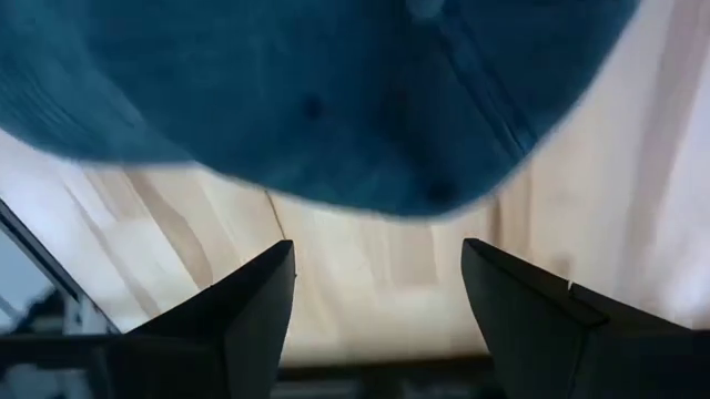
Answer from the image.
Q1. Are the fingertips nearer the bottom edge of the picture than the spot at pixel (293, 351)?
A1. No.

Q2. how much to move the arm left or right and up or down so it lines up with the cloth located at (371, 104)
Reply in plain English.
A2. Getting the TCP in line with the cloth takes 0.2 cm left and 3.9 cm up.

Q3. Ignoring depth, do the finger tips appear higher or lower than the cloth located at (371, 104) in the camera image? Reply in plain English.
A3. The finger tips are lower in the camera image.

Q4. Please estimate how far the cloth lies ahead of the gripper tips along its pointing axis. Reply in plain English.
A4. Counting only the direction the gripper points, the cloth is ahead of the jaw tips by 7.3 cm.

